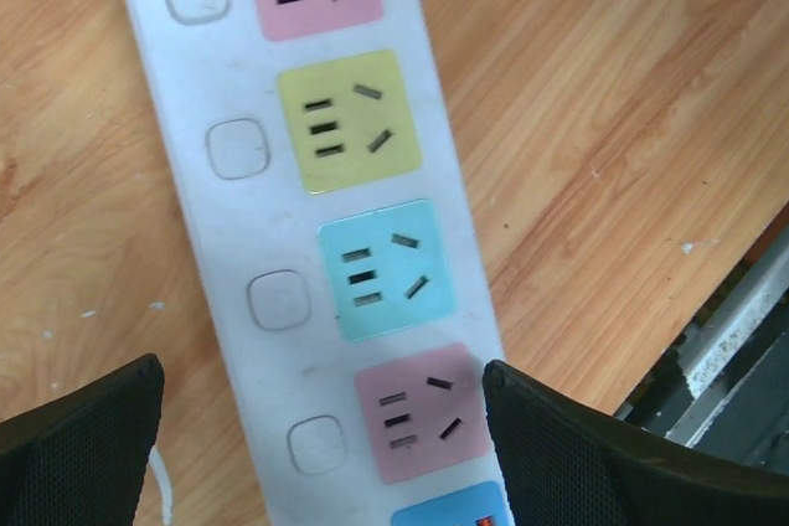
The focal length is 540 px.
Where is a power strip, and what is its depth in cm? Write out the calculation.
Location: (297, 89)
Edge pixels: (215, 323), (480, 259)
Size in pixels = √((480 − 215)² + (323 − 259)²) = 273 px
Actual size ≈ 7.6 cm
Depth = focal length × actual size / size in pixels = 540 × 7.6 / 273 = 15.0 cm
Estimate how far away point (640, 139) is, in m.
0.188
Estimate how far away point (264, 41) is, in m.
0.141
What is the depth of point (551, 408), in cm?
10.7
